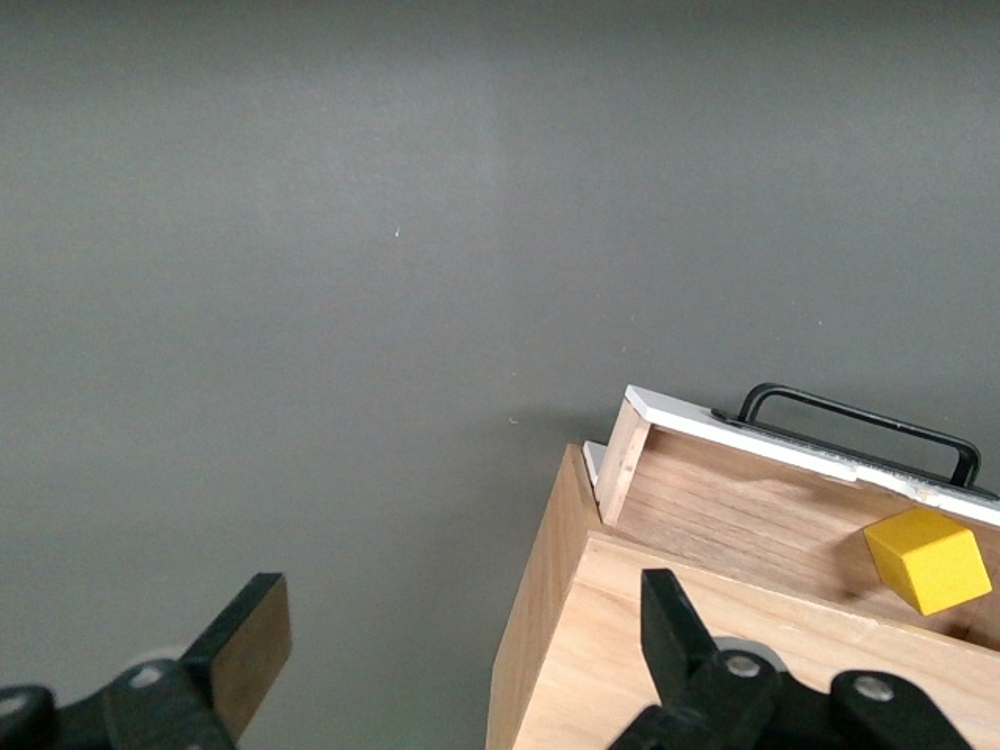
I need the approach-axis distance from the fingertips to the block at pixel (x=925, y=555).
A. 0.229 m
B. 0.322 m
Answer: A. 0.229 m
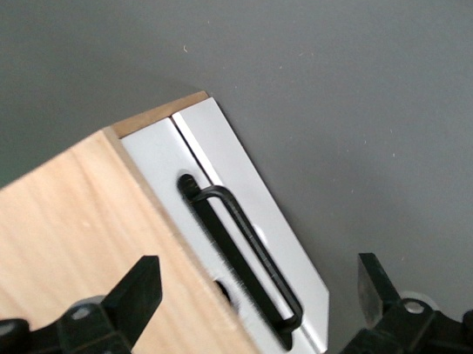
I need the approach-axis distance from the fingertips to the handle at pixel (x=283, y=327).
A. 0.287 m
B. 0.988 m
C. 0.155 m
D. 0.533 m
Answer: C. 0.155 m
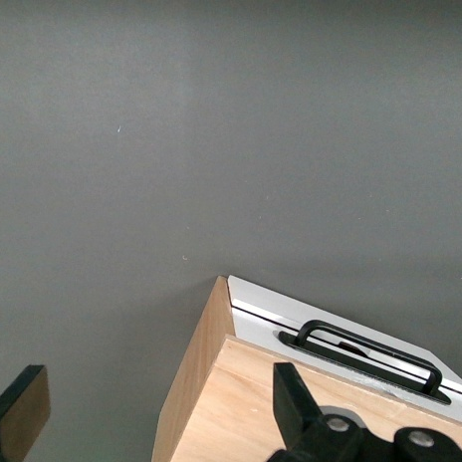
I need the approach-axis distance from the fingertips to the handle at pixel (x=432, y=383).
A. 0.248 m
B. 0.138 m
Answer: A. 0.248 m
